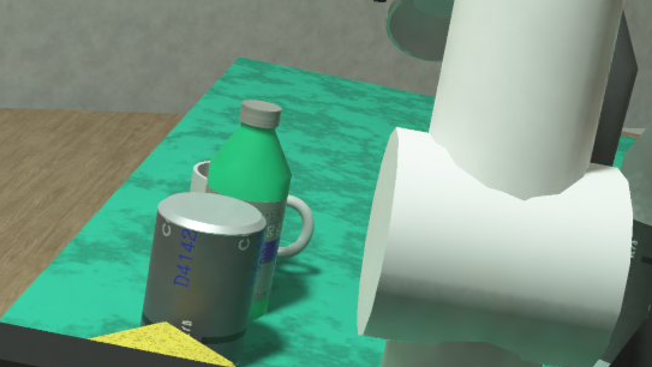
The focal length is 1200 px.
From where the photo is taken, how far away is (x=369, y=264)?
0.583 meters

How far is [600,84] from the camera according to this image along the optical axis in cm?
54.3

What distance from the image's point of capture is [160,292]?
0.813 metres

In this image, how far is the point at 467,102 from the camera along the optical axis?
1.767 feet

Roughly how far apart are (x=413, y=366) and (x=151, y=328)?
27.8 cm

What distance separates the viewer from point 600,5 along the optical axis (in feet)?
1.732

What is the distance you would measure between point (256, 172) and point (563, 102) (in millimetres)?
395

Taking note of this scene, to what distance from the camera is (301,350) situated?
893 millimetres

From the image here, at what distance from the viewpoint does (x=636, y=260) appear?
846 millimetres

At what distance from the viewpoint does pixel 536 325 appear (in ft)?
1.760

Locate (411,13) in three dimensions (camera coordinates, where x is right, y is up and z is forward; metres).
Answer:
(0.068, 0.136, 0.958)

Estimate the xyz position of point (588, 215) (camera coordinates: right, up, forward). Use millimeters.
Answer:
(119, -14, 535)

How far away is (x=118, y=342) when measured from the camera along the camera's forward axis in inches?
30.17

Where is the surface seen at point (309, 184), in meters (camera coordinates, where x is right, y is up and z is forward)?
(-0.018, -0.001, 1.300)
